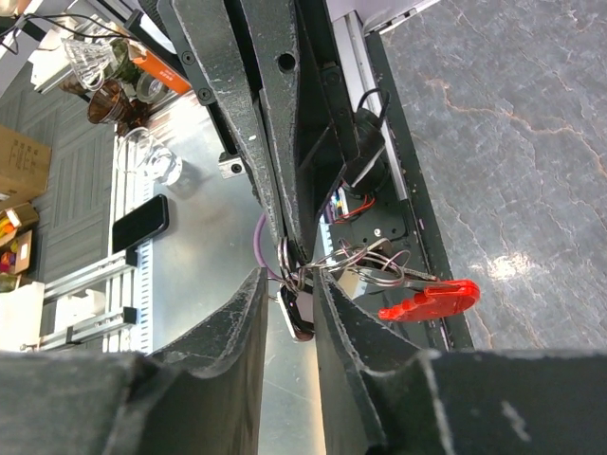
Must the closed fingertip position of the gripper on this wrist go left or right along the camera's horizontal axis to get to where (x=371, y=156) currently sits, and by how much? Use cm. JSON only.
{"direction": "right", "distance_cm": 8.1}

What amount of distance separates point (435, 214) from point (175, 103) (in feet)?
1.966

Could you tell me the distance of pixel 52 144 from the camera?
2.744 m

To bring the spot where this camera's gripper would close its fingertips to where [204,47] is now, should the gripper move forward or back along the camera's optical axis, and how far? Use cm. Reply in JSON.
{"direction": "forward", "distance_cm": 2.0}

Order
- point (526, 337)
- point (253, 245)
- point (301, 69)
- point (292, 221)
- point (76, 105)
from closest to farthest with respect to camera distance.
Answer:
point (292, 221), point (301, 69), point (526, 337), point (253, 245), point (76, 105)

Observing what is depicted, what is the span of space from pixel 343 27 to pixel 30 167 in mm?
2615

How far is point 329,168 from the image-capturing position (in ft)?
0.673

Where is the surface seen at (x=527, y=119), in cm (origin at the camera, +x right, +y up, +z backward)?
(27.1, 13.0, -49.7)

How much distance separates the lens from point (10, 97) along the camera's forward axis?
3367 millimetres

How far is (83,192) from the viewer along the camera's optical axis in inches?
92.64

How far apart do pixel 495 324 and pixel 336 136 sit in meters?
0.346

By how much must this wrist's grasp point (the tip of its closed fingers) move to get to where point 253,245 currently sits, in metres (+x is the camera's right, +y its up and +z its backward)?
(-0.073, -0.011, -0.489)

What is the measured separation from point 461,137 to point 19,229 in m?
2.694

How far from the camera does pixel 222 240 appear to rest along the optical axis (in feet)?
2.211

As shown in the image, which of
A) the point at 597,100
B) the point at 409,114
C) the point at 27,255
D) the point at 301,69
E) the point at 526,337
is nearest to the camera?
the point at 301,69

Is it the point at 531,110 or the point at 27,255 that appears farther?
the point at 27,255

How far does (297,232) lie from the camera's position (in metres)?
0.156

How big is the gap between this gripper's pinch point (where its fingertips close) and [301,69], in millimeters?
95

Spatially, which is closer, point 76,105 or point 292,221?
point 292,221

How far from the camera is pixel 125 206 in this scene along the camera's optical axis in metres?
0.825

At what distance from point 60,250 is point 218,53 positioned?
2.509 m

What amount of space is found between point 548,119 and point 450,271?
21.3 centimetres

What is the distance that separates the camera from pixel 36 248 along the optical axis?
7.916 ft

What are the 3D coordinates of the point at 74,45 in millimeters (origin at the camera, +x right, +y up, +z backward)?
(-474, 376, -830)

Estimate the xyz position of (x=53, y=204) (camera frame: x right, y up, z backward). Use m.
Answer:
(-1.548, 0.144, -2.483)

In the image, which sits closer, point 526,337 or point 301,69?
point 301,69

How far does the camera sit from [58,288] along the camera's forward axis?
0.822 metres
